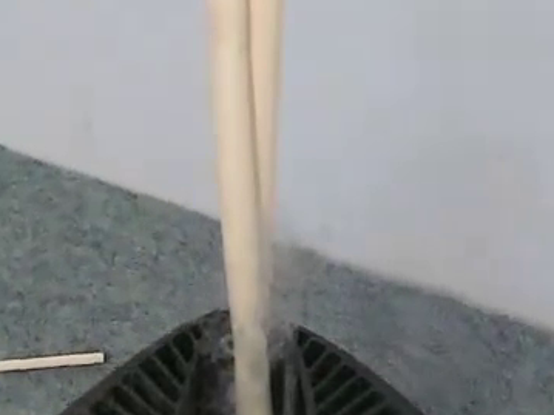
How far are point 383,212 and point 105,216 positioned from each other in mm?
180

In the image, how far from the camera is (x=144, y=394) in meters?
0.104

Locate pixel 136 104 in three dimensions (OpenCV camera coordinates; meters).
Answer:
(-0.086, -0.063, 0.432)

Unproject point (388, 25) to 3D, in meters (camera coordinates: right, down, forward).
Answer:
(0.057, -0.093, 0.355)

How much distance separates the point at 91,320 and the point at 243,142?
325 millimetres

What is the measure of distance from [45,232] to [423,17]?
10.26 inches

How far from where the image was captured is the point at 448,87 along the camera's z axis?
371 mm

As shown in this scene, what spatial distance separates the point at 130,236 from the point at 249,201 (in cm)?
35.2

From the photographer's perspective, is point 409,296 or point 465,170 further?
point 409,296

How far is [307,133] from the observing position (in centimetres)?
41.6

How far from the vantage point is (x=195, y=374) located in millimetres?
111

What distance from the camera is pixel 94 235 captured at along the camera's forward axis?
1.463 ft

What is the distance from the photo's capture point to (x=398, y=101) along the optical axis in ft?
1.259

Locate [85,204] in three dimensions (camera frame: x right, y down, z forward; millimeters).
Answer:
(-124, -2, 460)

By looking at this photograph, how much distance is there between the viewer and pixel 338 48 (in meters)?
0.370

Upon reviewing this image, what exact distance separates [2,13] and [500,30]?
0.911 feet

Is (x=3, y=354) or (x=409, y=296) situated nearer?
(x=3, y=354)

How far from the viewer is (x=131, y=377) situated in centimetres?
10.6

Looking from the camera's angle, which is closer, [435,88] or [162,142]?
[435,88]

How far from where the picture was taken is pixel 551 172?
0.392 metres
